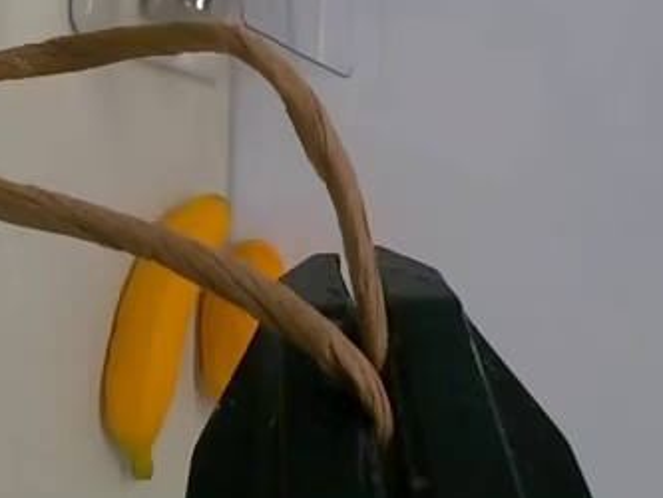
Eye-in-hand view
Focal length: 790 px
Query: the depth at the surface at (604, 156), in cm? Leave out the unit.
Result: 52.0
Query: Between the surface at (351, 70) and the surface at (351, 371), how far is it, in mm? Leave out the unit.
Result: 499
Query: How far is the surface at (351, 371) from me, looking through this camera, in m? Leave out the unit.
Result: 0.067
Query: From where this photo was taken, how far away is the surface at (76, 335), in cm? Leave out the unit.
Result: 42.0
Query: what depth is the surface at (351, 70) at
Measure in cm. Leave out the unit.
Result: 54.7
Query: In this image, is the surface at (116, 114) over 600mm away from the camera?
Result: No
